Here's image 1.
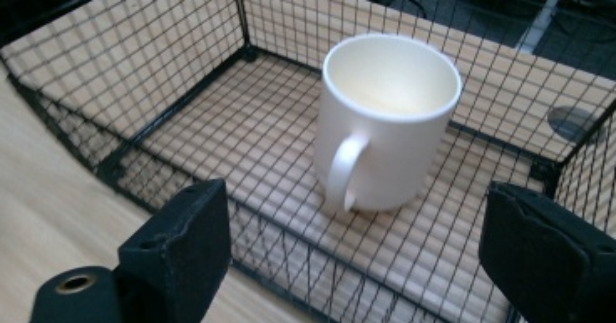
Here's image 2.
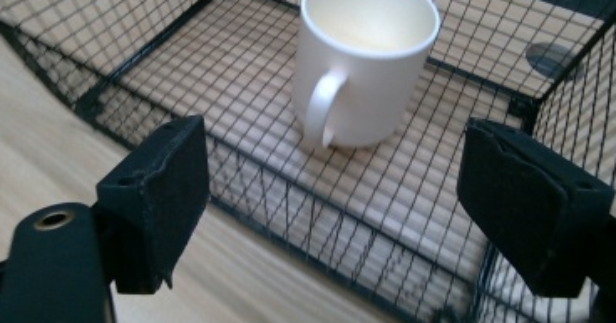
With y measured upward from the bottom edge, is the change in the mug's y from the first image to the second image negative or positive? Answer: positive
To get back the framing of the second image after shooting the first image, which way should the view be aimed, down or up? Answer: down
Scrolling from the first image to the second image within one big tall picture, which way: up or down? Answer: down
